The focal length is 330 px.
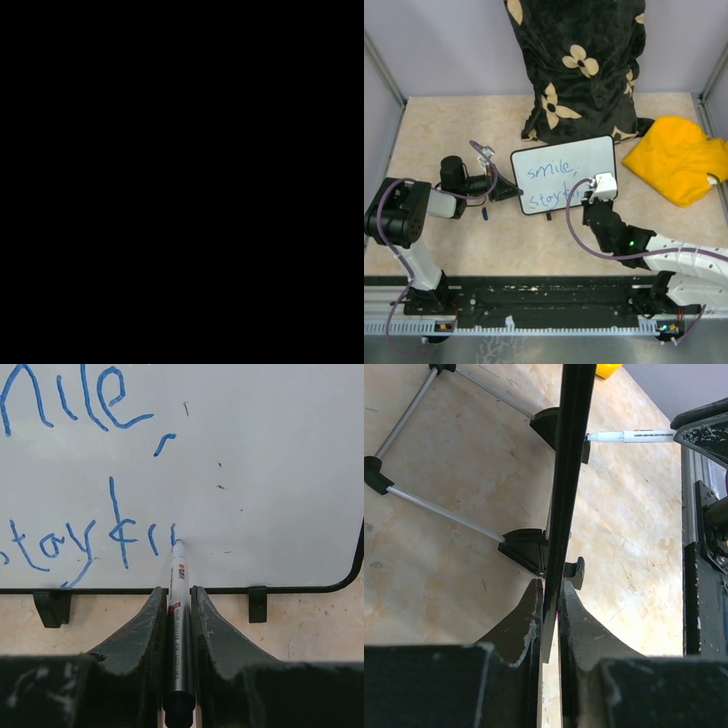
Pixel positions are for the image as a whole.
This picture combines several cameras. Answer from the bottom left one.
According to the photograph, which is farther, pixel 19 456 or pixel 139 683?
pixel 19 456

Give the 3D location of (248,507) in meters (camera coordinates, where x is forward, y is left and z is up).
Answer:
(0.206, -0.042, 0.024)

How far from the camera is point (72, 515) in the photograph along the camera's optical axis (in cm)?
22.4

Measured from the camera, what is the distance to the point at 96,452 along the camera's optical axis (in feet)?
0.66

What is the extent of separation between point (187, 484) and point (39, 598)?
148 mm

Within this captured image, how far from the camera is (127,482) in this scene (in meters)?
0.21

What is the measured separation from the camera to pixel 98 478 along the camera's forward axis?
8.21 inches

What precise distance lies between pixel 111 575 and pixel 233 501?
0.11 metres

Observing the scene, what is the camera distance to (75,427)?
0.633ft

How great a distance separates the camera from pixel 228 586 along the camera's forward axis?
24.0 centimetres

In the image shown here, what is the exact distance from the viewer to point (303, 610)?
25.6 cm

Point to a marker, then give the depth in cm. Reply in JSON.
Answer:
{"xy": [178, 591], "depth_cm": 14.2}

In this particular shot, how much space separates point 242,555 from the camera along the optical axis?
0.23 metres

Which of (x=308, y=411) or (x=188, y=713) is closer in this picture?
(x=188, y=713)

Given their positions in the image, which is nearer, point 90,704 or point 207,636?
point 90,704

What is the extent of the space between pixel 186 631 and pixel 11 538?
0.600ft

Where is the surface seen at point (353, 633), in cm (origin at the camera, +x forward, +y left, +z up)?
(24.6, -13.2, -6.7)
